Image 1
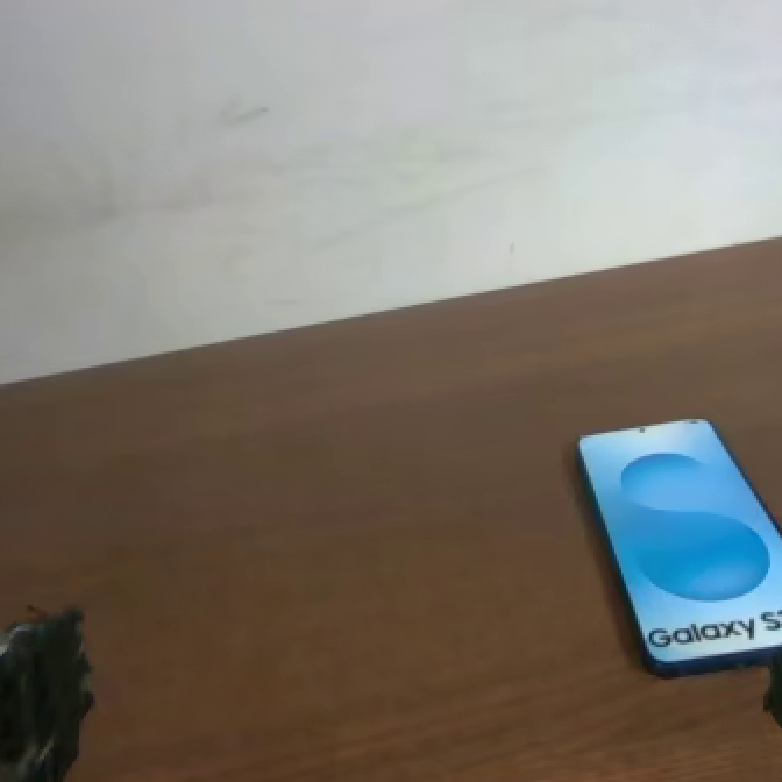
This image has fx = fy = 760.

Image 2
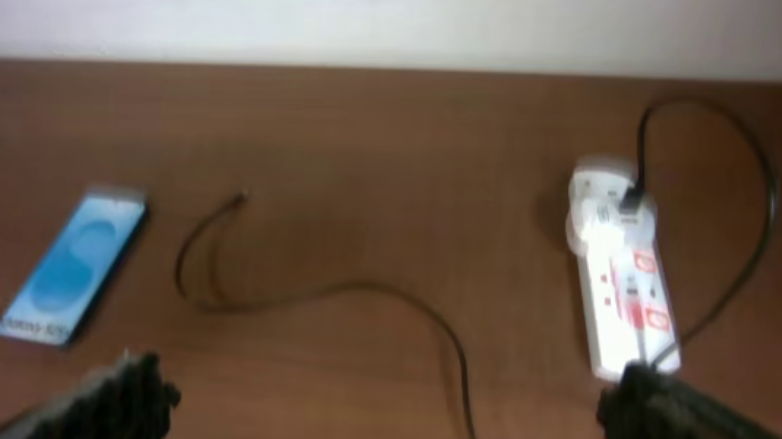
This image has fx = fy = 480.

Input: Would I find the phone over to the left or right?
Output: left
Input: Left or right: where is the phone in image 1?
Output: right
